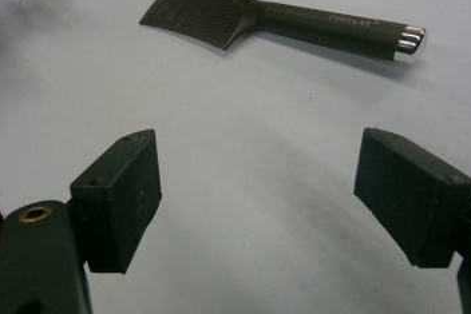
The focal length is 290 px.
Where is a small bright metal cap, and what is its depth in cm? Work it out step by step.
Location: (410, 46)
Endpoints: (399, 41), (423, 49)
Apparent span = √((423 - 399)² + (49 - 41)²) = 25 px
Real span ≈ 1.2 cm
Depth = focal length × real span / apparent span = 290 × 1.2 / 25 = 13.9 cm
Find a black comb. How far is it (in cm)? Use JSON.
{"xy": [212, 16], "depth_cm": 21.9}
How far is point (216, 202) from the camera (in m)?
0.159
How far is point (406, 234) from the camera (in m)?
0.080
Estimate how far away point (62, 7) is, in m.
0.313
